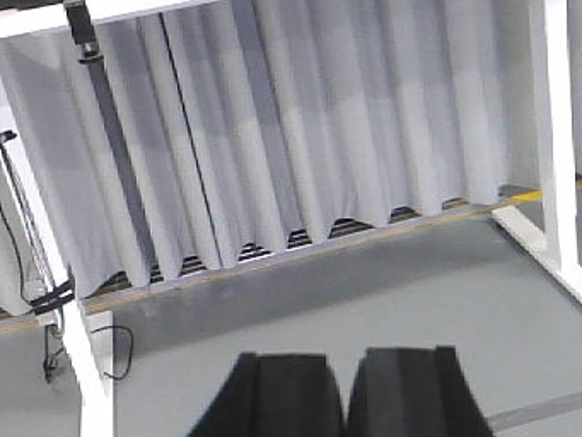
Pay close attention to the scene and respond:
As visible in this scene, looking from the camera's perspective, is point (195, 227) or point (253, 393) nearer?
point (253, 393)

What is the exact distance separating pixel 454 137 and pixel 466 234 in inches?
10.44

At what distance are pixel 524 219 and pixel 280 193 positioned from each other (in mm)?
627

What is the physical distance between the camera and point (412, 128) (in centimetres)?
211.4

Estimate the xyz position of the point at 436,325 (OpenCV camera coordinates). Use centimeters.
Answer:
(31.3, 23.0, 180.0)

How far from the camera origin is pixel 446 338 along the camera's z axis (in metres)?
1.710

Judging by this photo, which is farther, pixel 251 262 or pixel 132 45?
pixel 251 262

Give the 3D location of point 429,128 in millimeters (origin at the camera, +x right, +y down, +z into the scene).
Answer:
(360, -233, 2160)

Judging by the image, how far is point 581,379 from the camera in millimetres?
1553

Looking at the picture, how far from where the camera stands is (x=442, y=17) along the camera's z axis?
6.726ft

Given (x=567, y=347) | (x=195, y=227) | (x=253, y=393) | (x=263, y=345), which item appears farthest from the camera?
(x=195, y=227)

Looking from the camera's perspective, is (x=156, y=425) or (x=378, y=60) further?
(x=378, y=60)

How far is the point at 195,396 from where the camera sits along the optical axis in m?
1.733

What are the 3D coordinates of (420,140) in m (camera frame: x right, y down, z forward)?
(0.333, -0.199, 2.130)

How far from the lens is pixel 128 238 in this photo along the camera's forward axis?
6.821 feet

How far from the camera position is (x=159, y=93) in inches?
77.19

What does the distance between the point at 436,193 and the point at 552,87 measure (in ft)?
1.982

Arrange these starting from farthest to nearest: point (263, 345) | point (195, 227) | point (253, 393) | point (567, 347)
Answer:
point (195, 227)
point (263, 345)
point (567, 347)
point (253, 393)

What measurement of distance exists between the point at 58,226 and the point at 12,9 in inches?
35.12

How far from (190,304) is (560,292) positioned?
0.875m

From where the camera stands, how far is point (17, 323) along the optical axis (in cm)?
212.4

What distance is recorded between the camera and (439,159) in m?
2.212

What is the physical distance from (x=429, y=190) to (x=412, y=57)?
14.34 inches
